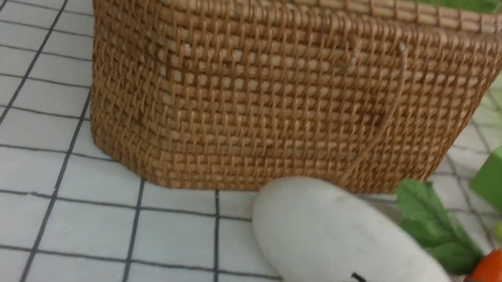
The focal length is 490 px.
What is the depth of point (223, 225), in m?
0.30
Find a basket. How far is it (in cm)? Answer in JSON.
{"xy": [260, 86], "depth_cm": 27.5}
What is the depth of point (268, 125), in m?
0.30
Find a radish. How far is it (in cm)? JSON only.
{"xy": [328, 238], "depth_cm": 26.5}
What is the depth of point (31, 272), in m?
0.25
